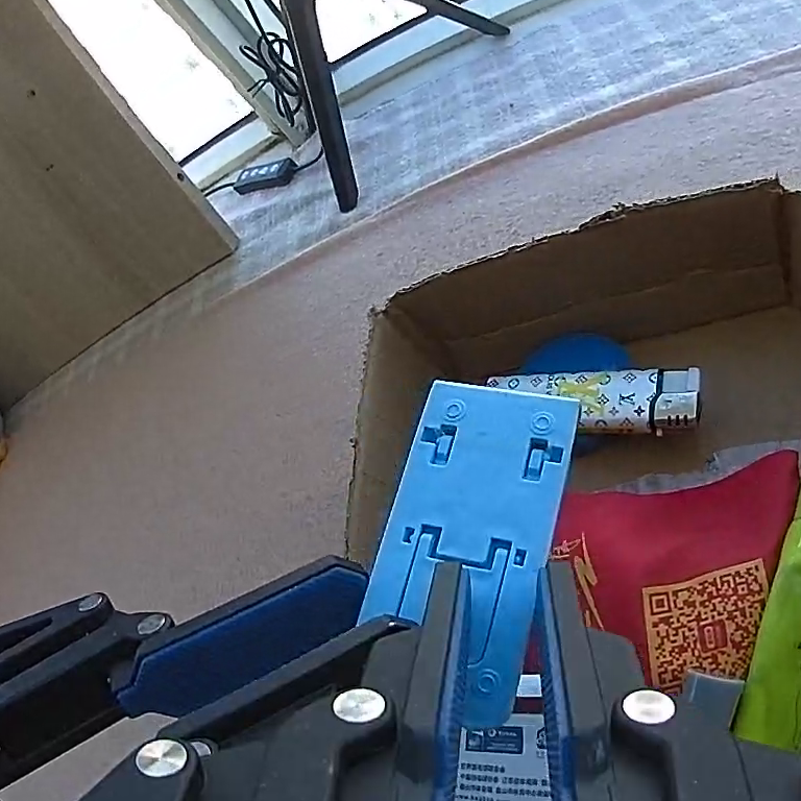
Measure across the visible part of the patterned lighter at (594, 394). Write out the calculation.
True size ~ 2.4 cm
Endpoints: (594, 371), (595, 435)
Size in pixels = sqrt((595 - 594)**2 + (435 - 371)**2) = 64 px
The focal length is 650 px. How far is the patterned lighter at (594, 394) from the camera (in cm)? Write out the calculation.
Distance from the camera = focal length * true size / size in pixels = 650 * 2.4 / 64 = 24.4 cm
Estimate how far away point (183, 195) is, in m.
0.421
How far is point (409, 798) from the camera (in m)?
0.066
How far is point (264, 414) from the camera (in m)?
0.354
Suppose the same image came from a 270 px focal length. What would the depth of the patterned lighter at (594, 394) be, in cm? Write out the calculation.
Distance from the camera = focal length * true size / size in pixels = 270 * 2.4 / 64 = 10.1 cm
